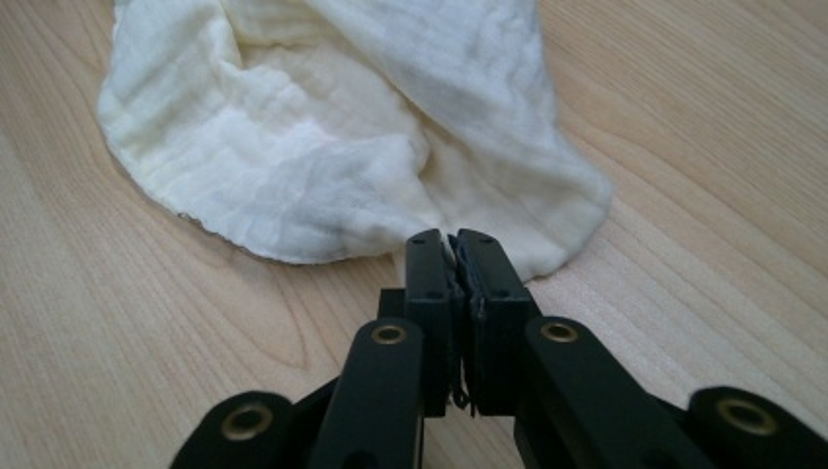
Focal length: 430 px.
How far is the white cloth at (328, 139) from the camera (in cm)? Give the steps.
Actual size: about 13.4 cm
Endpoints: (108, 139), (563, 139)
Apparent size = 563 - 108 = 455 px
Depth = focal length * actual size / apparent size = 430 * 13.4 / 455 = 12.7 cm
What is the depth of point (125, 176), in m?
0.136
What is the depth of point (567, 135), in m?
0.146
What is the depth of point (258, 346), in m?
0.118
